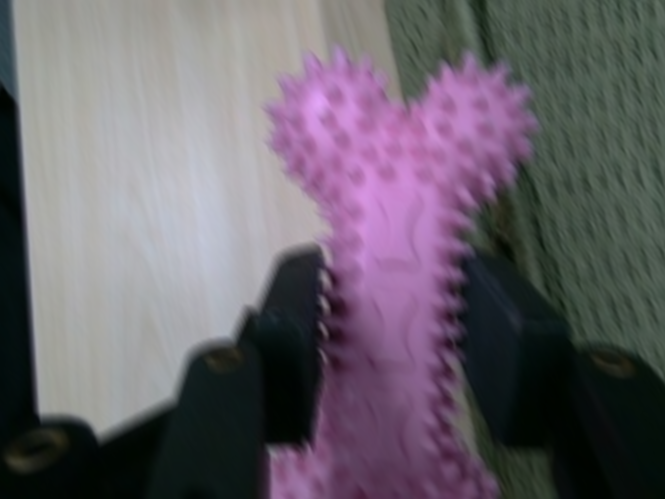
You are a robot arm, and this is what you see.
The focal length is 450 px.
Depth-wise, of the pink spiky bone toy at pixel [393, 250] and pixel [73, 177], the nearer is the pink spiky bone toy at pixel [393, 250].
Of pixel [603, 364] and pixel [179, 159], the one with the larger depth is pixel [179, 159].
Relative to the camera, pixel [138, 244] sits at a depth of 27.6cm.
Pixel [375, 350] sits 7.6cm from the camera.
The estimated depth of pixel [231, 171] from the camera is 27.9cm.
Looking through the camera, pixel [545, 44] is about 27.0cm away.
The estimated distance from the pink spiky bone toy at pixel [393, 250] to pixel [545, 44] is 26.0cm.
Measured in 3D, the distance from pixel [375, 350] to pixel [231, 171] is 22.4cm.
